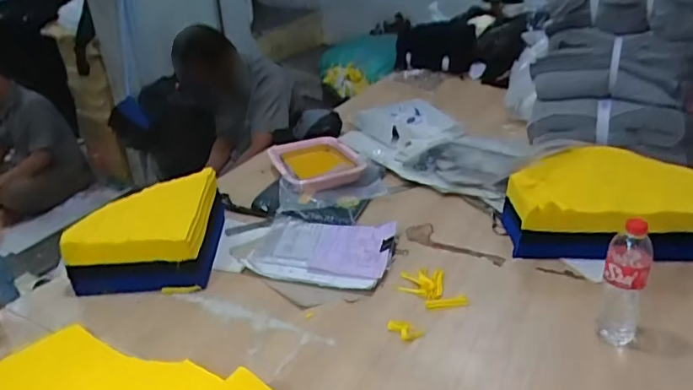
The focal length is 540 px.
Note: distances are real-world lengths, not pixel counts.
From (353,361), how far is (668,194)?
2.882 feet

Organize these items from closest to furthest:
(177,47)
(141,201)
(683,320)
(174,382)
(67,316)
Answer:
1. (174,382)
2. (683,320)
3. (67,316)
4. (141,201)
5. (177,47)

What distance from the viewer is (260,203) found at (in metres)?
1.363

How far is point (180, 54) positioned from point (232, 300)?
1663mm

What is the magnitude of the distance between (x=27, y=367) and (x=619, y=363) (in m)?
0.937

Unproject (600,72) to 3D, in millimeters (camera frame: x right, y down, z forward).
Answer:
(745, -360, 1587)

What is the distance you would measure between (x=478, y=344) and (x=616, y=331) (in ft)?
0.745

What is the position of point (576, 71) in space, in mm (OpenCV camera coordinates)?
(650, -349, 1532)

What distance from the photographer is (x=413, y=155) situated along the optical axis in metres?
1.524

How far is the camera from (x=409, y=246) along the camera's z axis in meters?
1.207

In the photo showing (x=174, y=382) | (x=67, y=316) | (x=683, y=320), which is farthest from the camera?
(x=67, y=316)

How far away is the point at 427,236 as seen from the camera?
122.8cm

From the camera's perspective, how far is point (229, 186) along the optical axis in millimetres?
1761

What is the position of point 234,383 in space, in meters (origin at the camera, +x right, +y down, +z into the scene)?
(-0.159, 0.268, 0.771)

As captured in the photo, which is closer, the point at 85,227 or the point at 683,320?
the point at 683,320

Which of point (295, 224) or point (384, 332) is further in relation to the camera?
point (295, 224)

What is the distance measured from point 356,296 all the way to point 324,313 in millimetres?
76

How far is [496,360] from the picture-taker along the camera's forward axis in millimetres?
871

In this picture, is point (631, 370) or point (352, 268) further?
point (352, 268)

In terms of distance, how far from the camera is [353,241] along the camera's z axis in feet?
4.061

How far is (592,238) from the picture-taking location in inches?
41.62

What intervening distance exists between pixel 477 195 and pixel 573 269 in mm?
348

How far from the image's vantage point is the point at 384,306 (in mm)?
1001
